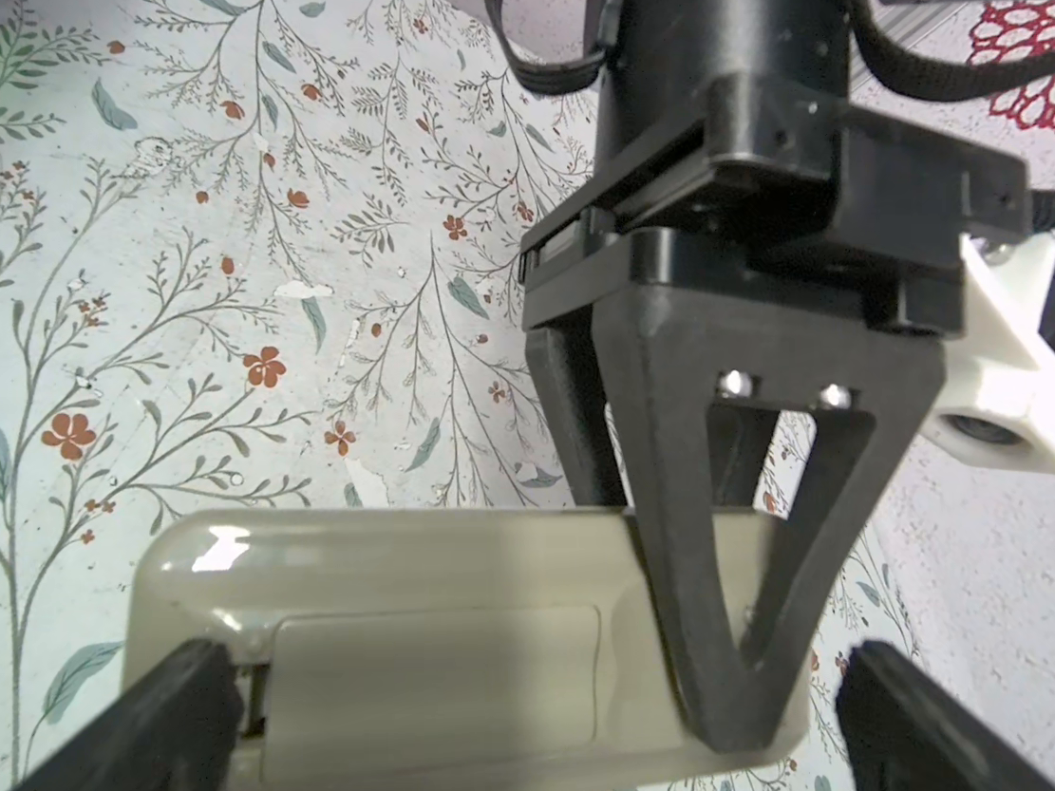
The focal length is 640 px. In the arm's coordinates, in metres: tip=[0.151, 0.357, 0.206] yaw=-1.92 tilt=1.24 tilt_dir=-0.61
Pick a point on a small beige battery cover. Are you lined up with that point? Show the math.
Small beige battery cover: at (542, 679)
Spot straight below the gripper: (186, 788)
Offset right in the image ≈ 0.014 m
Offset up in the image ≈ 0.004 m
Image right, in the arm's axes = (cos(yaw), sin(yaw)) = (cos(-1.92), sin(-1.92)) = (-0.342, -0.940)
Image up, in the arm's axes = (-sin(yaw), cos(yaw)) = (0.940, -0.342)
Move = offset right * image right + offset up * image up = 0.014 * (-0.342, -0.940) + 0.004 * (0.940, -0.342) = (-0.001, -0.015) m
Target = tip + move = (0.151, 0.357) + (-0.001, -0.015) = (0.150, 0.342) m
Distance to move = sqrt((-0.001)^2 + (-0.015)^2) = 0.015 m
Lined up (within 0.02 m)? 0.015 < 0.02, so yes
